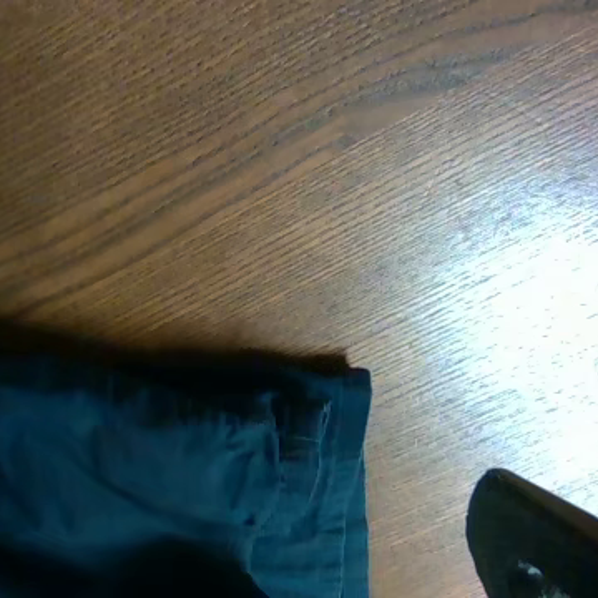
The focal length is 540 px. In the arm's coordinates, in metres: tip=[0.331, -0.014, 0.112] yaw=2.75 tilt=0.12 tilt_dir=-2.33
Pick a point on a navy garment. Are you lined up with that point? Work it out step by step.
Navy garment: at (120, 459)
Where the gripper would land: (209, 289)
Gap right in the picture ≈ -0.032 m
Gap up in the picture ≈ -0.047 m
Picture right, in the arm's axes = (cos(yaw), sin(yaw)) = (cos(2.75), sin(2.75)) = (-0.924, 0.382)
Picture up, in the arm's axes = (-sin(yaw), cos(yaw)) = (-0.382, -0.924)
Move = gap right * picture right + gap up * picture up = -0.032 * (-0.924, 0.382) + (-0.047) * (-0.382, -0.924) = (0.048, 0.031) m
New position = tip + move = (0.331, -0.014) + (0.048, 0.031) = (0.379, 0.017) m
Length of the move = sqrt(0.048^2 + 0.031^2) = 0.057 m
Lined up (within 0.02 m)? 0.057 >= 0.02, so no
